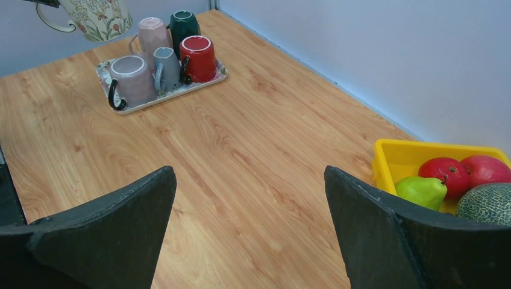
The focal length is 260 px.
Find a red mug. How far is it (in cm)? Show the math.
Location: (196, 45)
Edge pixels: (197, 35), (198, 82)
Apparent size = √((198 - 197)² + (82 - 35)²) = 47 px
True size ≈ 11.3 cm
Distance from the camera = focal length × true size / apparent size = 260 × 11.3 / 47 = 62.5 cm
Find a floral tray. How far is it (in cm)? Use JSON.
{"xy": [166, 96], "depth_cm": 62.4}
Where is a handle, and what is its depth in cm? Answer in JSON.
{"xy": [61, 28], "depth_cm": 51.6}
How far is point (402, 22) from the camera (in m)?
0.52
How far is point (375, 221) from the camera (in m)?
0.09
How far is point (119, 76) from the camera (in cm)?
54.0
